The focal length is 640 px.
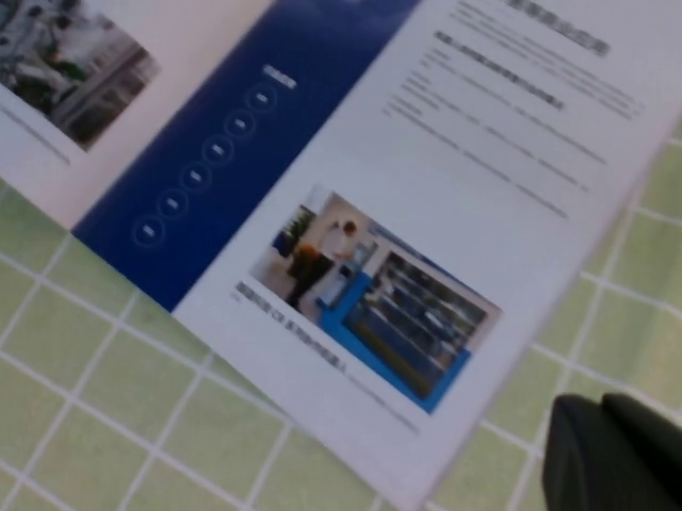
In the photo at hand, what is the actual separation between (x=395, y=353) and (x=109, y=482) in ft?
0.46

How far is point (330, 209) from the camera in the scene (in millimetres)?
316

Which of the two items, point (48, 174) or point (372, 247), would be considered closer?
point (372, 247)

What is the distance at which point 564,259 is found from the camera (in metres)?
0.30

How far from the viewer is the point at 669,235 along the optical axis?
0.967 feet

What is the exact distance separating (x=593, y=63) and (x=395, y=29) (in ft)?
0.34

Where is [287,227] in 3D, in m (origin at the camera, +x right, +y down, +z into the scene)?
(-0.024, -0.023, 0.316)

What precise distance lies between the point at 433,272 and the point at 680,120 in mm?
142

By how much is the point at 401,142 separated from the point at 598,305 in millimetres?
122

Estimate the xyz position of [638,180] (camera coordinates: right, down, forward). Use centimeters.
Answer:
(14.3, -4.4, 30.5)

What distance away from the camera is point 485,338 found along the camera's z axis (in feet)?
0.95

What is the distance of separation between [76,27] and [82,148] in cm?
8.0

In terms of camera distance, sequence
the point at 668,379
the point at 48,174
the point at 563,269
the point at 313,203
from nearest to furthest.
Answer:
the point at 668,379, the point at 563,269, the point at 313,203, the point at 48,174

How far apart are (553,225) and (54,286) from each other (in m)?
0.24

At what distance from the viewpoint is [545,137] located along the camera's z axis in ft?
1.04

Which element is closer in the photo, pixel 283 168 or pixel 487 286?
pixel 487 286

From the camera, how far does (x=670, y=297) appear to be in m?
0.28

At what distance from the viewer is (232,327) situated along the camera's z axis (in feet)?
0.99

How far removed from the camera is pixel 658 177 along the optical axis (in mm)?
305

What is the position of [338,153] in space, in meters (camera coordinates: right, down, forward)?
(0.001, -0.061, 0.325)

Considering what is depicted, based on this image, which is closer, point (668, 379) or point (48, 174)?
point (668, 379)

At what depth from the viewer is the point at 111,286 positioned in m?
0.32

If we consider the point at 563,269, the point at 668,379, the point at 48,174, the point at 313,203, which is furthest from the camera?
the point at 48,174
